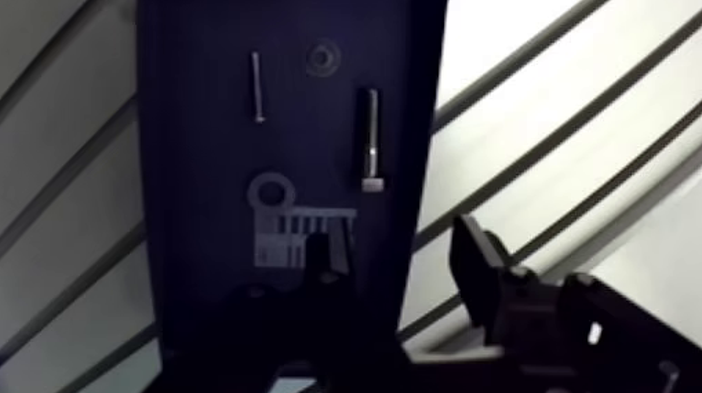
camera depth of the dark tray at (184, 88)	0.229 m
Euclidean distance the dark tray at (184, 88) to the thinner screw at (257, 88)	0.034 m
depth to the thinner screw at (257, 88)	0.229 m
how much farther the surface at (451, 288) is than the surface at (505, 86)	0.048 m
